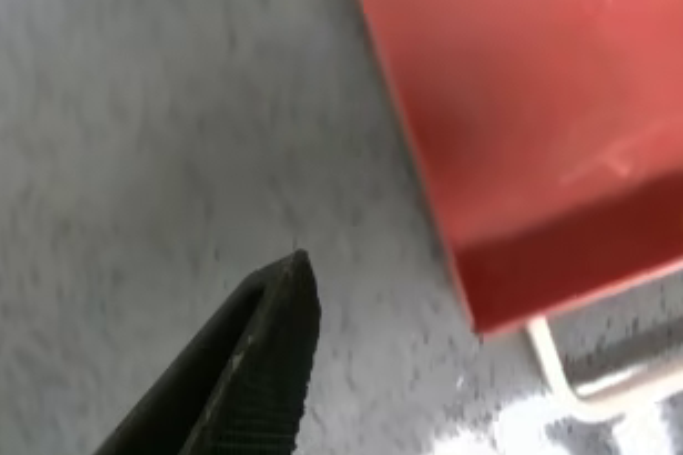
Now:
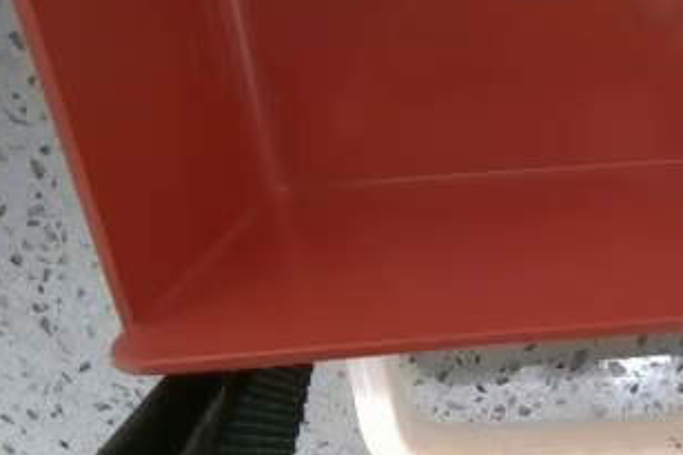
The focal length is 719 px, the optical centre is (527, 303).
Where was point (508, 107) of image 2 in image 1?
[566, 204]
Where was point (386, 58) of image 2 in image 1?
[506, 197]
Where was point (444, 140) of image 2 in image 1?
[541, 227]
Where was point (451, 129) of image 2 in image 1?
[543, 221]
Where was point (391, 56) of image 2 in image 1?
[508, 195]
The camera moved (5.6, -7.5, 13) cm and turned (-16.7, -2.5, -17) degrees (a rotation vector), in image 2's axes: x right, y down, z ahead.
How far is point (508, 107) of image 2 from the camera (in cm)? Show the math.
Match in image 1: (566, 204)
Lens distortion: small
Without the rotation = (566, 204) rotated by (16.7, 2.5, 17) degrees = (665, 0)
Parallax in x = 665 - 508 = 157 px
Pixels from centre = 665 - 527 = 138 px
Depth = (focal length × move right - pixels from centre × move ahead) / parallax = (719 × 5.6 - 138 × 13) / 157 = (4026.4 - 1794) / 157 = 2232.4 / 157 = 14.2 cm
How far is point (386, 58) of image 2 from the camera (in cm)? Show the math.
Match in image 1: (506, 197)
Lens distortion: small
Without the rotation = (506, 197) rotated by (16.7, 2.5, 17) degrees = (605, -27)
Parallax in x = 605 - 386 = 219 px
Pixels from centre = 605 - 527 = 78 px
Depth = (focal length × move right - pixels from centre × move ahead) / parallax = (719 × 5.6 - 78 × 13) / 219 = (4026.4 - 1014) / 219 = 3012.4 / 219 = 13.8 cm
